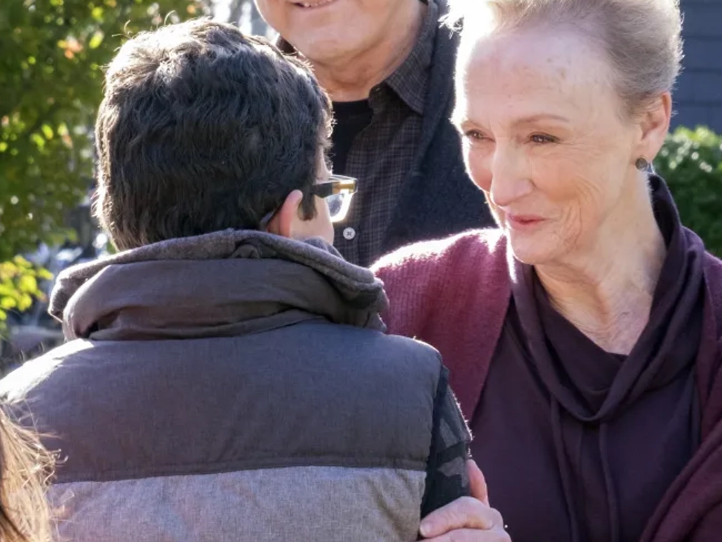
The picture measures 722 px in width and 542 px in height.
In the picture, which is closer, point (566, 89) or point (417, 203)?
point (566, 89)

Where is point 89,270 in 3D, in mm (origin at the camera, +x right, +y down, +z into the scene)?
(-324, 0, 2149)

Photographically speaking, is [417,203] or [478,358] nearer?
[478,358]

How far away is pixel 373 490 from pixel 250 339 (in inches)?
8.6

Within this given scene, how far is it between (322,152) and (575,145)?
536 mm

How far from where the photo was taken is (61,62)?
251 inches

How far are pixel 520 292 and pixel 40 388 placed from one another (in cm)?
93

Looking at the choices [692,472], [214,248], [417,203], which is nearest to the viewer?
[214,248]

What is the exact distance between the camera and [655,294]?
8.80 ft

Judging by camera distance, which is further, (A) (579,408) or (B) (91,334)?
(A) (579,408)

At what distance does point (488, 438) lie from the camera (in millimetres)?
2665

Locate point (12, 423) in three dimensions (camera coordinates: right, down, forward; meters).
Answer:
(-0.38, 0.17, 1.97)

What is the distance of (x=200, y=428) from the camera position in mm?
1982

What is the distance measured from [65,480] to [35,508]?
80mm

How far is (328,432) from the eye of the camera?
6.47 feet

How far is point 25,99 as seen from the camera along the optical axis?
640 centimetres

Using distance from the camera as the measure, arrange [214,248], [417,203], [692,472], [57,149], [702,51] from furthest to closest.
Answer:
[702,51]
[57,149]
[417,203]
[692,472]
[214,248]

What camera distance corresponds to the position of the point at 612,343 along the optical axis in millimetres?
2711

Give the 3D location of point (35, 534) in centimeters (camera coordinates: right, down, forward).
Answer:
(-35, 28, 194)

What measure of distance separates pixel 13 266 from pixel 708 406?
453cm

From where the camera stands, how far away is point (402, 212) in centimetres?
327

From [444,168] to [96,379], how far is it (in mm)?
1390

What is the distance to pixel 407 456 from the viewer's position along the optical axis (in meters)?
2.01
